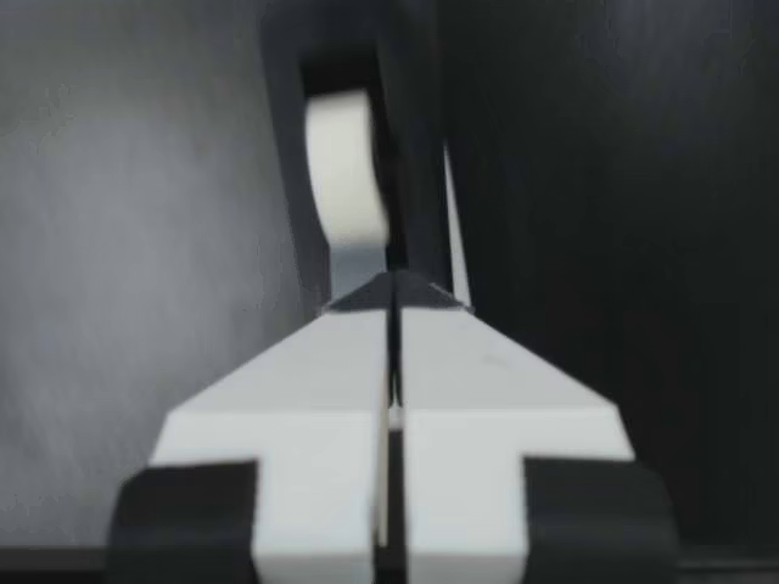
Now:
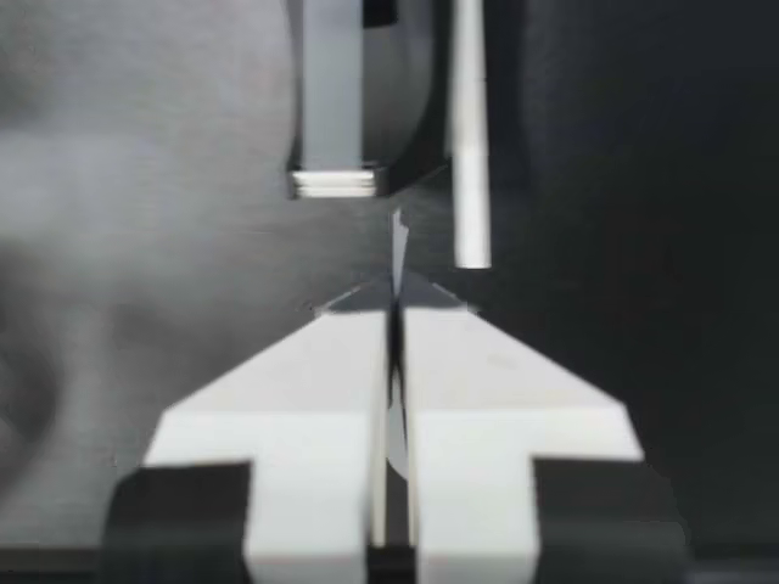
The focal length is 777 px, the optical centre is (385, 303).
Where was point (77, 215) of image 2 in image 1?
[18, 477]
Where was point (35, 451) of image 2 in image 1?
out of view
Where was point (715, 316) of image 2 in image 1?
[708, 508]
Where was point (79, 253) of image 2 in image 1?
[18, 520]
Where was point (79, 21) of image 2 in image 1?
[35, 275]
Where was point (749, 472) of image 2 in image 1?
out of view
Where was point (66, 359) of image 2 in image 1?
out of view
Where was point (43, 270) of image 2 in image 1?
out of view
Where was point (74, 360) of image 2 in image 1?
out of view
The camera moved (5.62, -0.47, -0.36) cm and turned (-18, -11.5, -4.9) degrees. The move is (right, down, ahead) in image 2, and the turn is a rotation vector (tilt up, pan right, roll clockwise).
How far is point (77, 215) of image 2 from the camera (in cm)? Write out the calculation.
Same point in image 1: (18, 477)
Lens distortion: small
With the camera's turn undone = (18, 477) rotated by (18, 11.5, 4.9) degrees = (197, 203)
Parallax in x = 197 - 77 = 120 px
Pixels from centre = 197 - 385 = -188 px
Depth = (focal length * move right - pixels from centre * move ahead) / parallax = (777 * 5.62 - (-188) * (-0.36)) / 120 = (4366.74 - 67.68) / 120 = 4299.06 / 120 = 35.8 cm
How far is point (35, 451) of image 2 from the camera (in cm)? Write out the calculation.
Same point in image 1: out of view, so can't triangulate
Estimated depth ~ 40.5 cm
